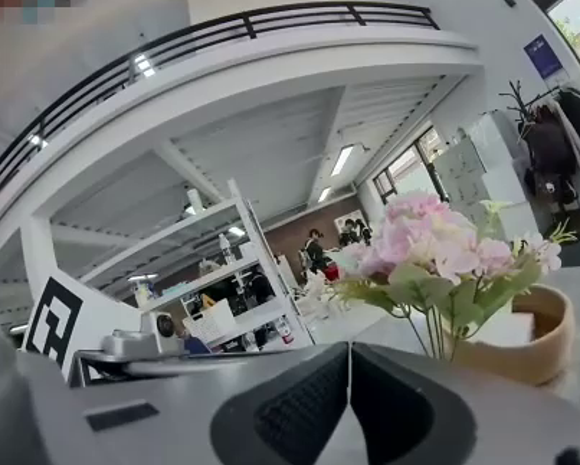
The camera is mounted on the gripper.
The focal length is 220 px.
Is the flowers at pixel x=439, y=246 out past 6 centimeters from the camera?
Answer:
yes
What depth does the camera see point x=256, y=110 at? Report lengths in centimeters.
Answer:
230.6 centimeters
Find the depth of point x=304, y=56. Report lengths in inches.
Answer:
66.0 inches
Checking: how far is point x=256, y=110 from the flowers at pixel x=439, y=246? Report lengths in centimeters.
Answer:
263.6 centimeters
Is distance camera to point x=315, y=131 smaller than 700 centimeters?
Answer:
yes
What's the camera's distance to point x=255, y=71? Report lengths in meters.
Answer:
1.659 meters
